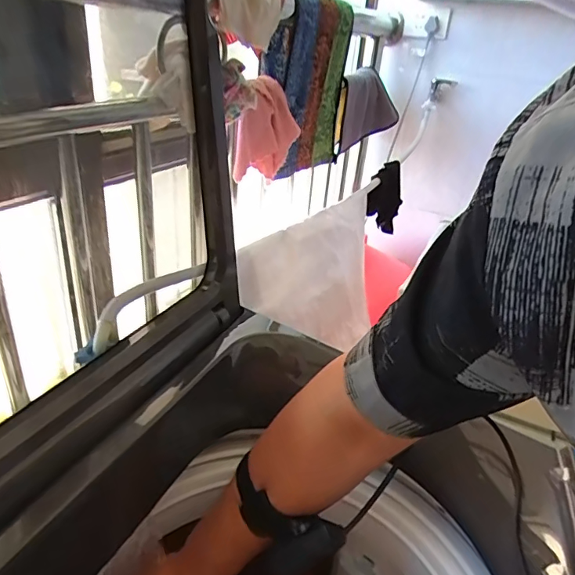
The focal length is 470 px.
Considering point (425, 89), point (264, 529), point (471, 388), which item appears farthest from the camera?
point (425, 89)

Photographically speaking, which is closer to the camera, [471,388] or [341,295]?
[471,388]

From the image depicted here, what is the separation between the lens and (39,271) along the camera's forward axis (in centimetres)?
74.4

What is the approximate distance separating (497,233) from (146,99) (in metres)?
0.474

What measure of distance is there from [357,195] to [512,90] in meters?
0.646

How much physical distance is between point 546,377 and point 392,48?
4.193ft

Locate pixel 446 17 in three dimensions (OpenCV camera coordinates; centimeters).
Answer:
(42.0, -71.5, 124.9)

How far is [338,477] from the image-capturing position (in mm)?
418

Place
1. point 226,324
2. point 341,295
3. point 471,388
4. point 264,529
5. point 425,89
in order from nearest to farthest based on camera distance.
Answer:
1. point 471,388
2. point 264,529
3. point 226,324
4. point 341,295
5. point 425,89

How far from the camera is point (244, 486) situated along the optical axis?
44.9 centimetres

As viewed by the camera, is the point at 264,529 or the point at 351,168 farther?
the point at 351,168

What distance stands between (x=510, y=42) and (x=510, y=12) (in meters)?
0.074

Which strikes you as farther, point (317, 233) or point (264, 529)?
point (317, 233)

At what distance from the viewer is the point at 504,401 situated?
12.39 inches

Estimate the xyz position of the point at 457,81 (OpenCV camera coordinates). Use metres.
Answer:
(0.458, -0.558, 1.274)

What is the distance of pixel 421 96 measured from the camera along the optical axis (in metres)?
1.317

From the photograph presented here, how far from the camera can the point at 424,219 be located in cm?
139.1

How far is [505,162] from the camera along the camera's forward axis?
0.877 feet

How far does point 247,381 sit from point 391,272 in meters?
0.884

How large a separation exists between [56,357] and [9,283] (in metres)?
0.227

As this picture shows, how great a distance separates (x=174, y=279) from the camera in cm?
61.4

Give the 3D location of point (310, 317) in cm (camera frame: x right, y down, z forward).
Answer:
(4.1, 5.3, 82.7)

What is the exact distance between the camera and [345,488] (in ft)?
1.388
